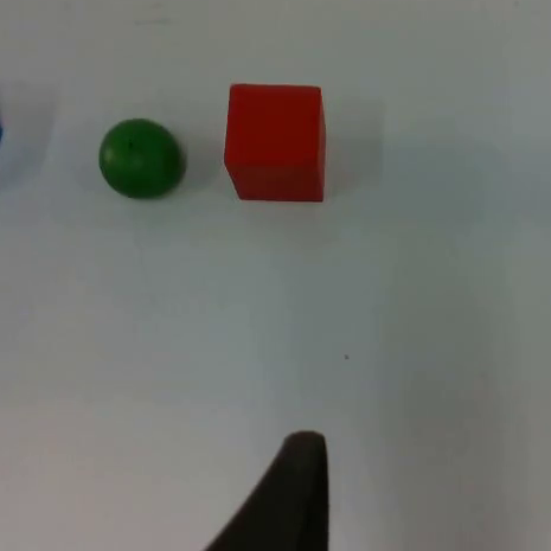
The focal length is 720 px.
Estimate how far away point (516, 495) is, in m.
0.364
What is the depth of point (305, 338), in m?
0.391
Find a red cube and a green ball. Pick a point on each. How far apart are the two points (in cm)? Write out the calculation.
Red cube: at (274, 159), depth ≈ 36.7 cm
Green ball: at (140, 154), depth ≈ 38.8 cm
Difference across the image ≈ 7.4 cm
Depth difference = 38.8 − 36.7 = 2.1 cm
Total distance = √(difference across the image² + depth difference²) = √(7.4² + 2.1²) = 7.7 cm
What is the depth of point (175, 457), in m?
0.371
